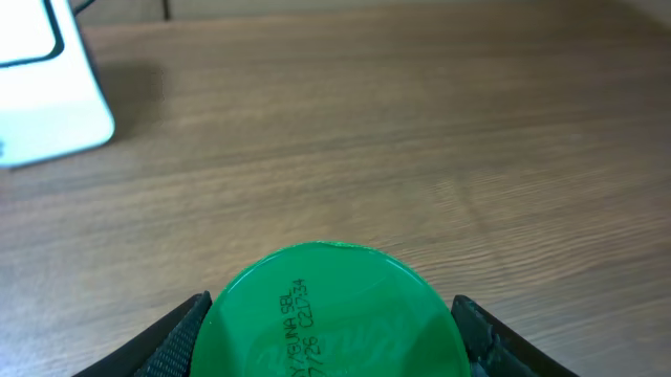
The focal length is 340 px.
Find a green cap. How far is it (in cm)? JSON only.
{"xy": [327, 312], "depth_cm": 8.3}
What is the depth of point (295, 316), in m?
0.083
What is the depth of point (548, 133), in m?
0.331
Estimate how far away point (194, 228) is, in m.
0.235
